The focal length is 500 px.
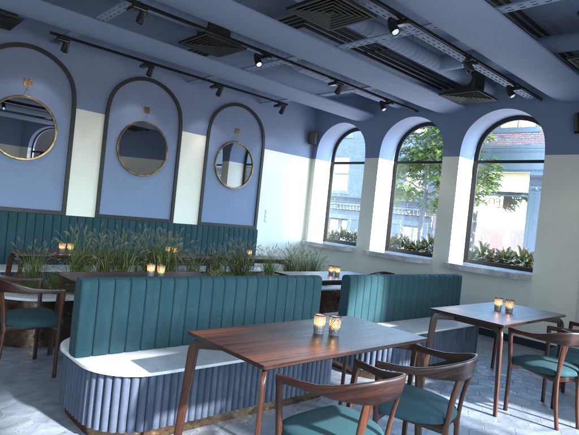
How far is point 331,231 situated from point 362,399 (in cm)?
834

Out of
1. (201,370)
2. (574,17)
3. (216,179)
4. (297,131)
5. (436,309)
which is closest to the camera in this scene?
(201,370)

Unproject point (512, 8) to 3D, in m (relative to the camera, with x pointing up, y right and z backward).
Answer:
(1.83, 1.96, -4.40)

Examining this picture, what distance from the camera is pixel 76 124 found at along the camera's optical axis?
7.16 meters

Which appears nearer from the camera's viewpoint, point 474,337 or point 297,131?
point 474,337

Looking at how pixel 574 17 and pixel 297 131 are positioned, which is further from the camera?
pixel 297 131

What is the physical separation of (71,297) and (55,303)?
31cm

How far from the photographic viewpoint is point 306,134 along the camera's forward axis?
10239mm

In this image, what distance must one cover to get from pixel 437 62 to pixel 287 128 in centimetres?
393

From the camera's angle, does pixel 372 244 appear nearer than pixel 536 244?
No

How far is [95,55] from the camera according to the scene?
23.9 feet

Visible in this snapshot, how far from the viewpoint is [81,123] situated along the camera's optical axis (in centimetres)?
721

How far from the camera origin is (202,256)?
7.28m

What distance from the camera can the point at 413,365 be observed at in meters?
3.30

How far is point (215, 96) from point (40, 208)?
3420mm

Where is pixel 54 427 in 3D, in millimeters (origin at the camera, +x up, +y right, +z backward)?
(-1323, -1479, -3157)

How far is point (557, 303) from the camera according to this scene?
22.2ft

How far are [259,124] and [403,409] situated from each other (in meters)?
7.25

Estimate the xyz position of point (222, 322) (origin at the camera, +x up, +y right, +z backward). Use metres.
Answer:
(-0.81, -0.52, -3.89)

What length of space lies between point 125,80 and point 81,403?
5641 millimetres

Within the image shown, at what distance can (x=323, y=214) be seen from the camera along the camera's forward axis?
1061 centimetres

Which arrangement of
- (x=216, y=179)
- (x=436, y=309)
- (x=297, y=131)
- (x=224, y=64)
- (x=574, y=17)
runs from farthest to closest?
(x=297, y=131), (x=216, y=179), (x=224, y=64), (x=574, y=17), (x=436, y=309)

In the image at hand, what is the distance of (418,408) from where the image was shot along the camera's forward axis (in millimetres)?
2834
